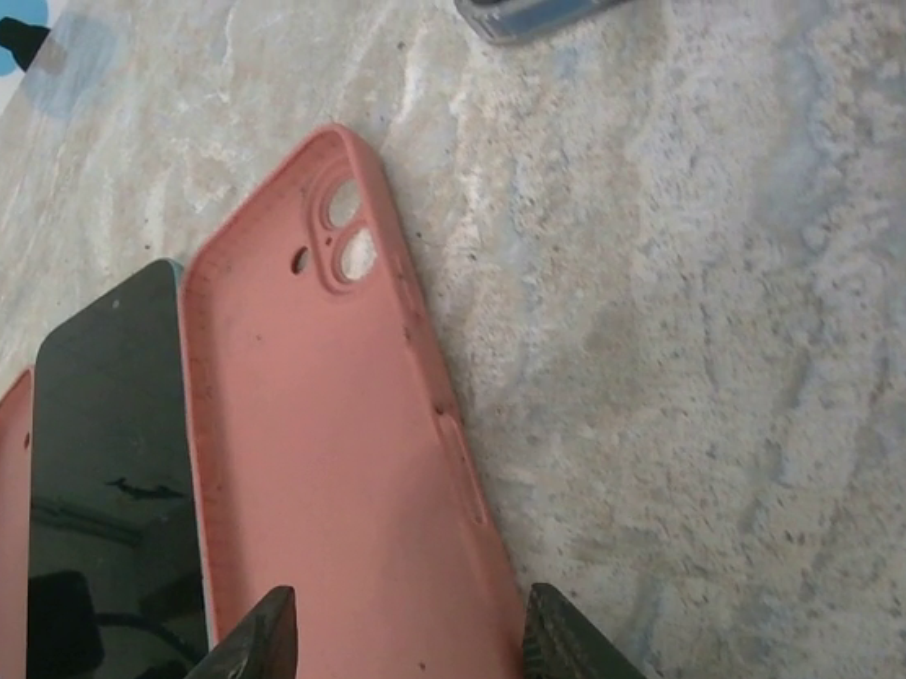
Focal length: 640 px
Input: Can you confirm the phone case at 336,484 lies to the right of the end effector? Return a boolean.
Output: False
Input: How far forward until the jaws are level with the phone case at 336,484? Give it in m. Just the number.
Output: 0.046
